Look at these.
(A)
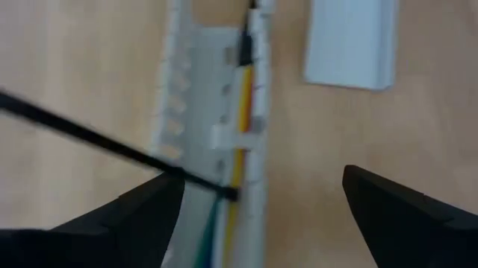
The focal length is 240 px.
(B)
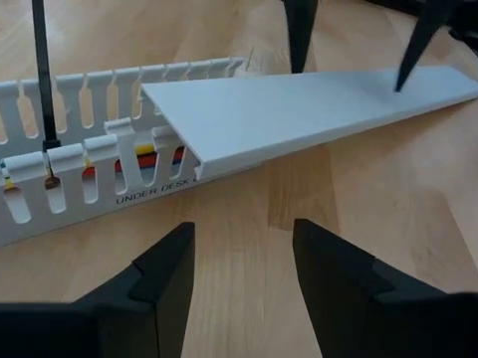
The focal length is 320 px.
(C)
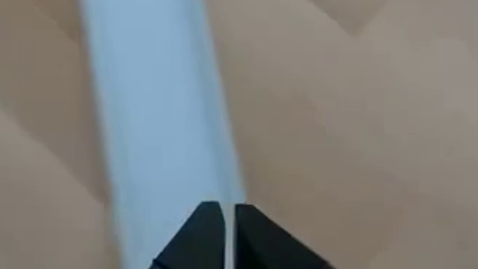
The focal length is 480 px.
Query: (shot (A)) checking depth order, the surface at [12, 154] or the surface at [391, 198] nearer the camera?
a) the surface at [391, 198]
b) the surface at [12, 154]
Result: a
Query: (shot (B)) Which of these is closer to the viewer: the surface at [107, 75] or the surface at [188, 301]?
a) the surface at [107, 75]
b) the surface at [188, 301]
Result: b
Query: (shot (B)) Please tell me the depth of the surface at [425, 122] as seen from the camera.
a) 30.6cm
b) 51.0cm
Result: a
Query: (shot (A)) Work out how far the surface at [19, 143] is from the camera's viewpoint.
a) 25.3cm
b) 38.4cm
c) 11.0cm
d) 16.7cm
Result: d
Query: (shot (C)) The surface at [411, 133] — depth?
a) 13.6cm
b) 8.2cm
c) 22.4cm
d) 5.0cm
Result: c
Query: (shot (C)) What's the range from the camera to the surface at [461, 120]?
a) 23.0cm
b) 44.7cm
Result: a
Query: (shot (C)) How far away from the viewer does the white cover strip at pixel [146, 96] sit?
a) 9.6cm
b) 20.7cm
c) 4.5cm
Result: b
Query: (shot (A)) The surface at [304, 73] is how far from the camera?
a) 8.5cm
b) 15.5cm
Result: b
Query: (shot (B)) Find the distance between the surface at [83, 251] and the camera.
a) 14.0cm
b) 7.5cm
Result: a
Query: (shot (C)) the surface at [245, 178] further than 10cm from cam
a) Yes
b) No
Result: a
